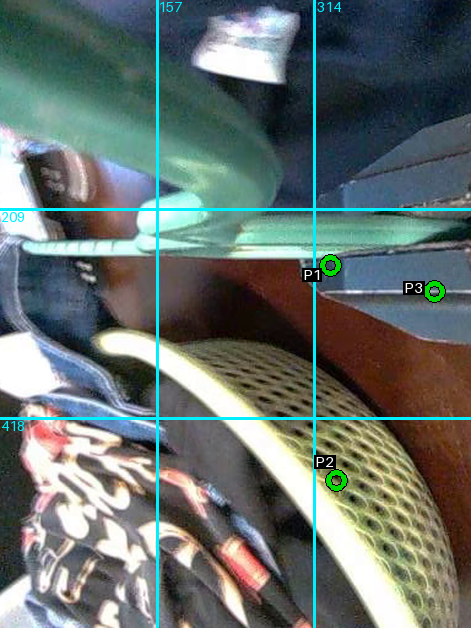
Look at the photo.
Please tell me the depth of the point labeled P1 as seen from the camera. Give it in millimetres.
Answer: 85
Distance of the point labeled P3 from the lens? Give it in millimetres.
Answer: 67
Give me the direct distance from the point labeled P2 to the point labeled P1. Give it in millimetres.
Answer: 122
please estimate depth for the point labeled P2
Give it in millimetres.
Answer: 184
